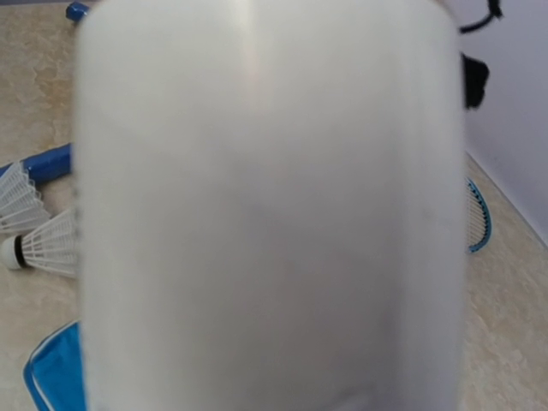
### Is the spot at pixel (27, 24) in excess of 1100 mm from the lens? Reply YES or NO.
NO

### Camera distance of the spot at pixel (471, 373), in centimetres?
Roughly 40.2 cm

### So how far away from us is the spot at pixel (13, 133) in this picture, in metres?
Roughly 0.412 m

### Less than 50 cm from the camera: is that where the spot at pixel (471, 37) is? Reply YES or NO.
NO

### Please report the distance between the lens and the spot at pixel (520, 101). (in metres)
Roughly 0.606 m

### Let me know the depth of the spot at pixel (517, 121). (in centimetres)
Roughly 61.6 cm

